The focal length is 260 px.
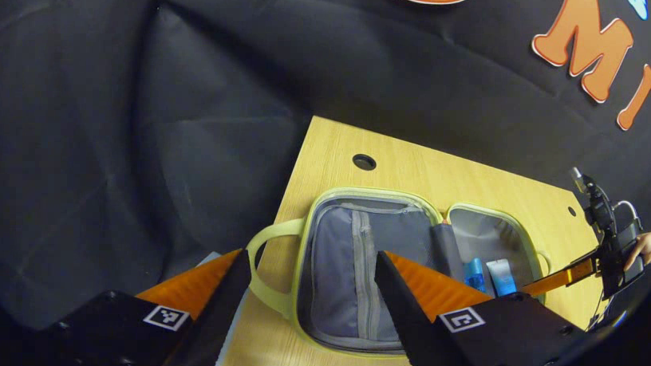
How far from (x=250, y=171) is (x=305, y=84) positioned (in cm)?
33.8

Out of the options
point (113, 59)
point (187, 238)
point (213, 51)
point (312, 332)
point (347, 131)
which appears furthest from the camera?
point (187, 238)

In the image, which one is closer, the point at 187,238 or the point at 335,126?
the point at 335,126

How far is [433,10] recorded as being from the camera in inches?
14.43

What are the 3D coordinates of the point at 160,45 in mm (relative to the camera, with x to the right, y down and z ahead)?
(-387, -347, 419)

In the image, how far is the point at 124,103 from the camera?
0.430 meters

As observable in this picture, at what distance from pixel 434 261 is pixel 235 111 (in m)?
0.595

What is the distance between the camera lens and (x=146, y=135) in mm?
552

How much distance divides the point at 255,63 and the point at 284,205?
15.06 inches

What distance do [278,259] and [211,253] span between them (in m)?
0.835

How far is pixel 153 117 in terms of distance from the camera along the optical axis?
21.04 inches

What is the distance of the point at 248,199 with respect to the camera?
80.5cm

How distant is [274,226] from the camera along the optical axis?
1.230 feet

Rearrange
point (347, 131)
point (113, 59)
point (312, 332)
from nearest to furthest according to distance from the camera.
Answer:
1. point (312, 332)
2. point (113, 59)
3. point (347, 131)

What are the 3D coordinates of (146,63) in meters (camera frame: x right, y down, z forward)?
(-0.426, -0.303, 0.429)

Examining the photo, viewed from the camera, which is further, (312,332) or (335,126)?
(335,126)

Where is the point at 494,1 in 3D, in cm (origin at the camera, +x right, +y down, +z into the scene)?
(36.9, -40.7, 31.0)

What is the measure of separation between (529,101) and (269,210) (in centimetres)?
89.3

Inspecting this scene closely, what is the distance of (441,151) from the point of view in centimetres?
71.4

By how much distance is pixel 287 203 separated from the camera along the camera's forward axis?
0.441m

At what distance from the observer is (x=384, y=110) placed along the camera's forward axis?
60.4 centimetres

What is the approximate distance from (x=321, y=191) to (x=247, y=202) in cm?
41.6
